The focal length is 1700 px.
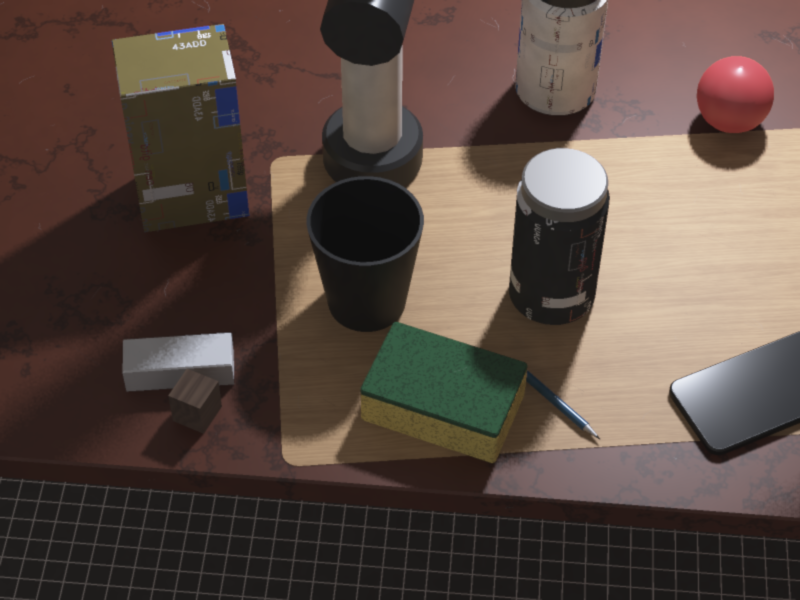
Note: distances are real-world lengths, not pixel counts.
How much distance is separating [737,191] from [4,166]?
0.64 meters

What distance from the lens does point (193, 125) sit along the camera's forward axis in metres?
1.35

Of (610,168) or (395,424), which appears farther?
(610,168)

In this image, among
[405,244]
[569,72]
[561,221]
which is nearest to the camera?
[561,221]

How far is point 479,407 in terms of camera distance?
4.187 feet

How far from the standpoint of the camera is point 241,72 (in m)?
1.55

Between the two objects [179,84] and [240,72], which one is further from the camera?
[240,72]

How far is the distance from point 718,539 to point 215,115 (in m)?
0.98

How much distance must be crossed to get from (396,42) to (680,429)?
1.219 feet

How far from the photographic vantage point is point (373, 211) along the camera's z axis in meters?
1.36

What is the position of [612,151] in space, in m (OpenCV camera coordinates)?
(0.186, -0.130, 1.494)

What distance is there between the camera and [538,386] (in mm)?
1330

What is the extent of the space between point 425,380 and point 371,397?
0.141 feet

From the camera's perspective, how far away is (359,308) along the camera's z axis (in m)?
1.34

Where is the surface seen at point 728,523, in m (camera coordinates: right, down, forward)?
(0.246, 0.168, 1.277)

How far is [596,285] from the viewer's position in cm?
136.6

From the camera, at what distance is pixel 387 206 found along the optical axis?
1.35m

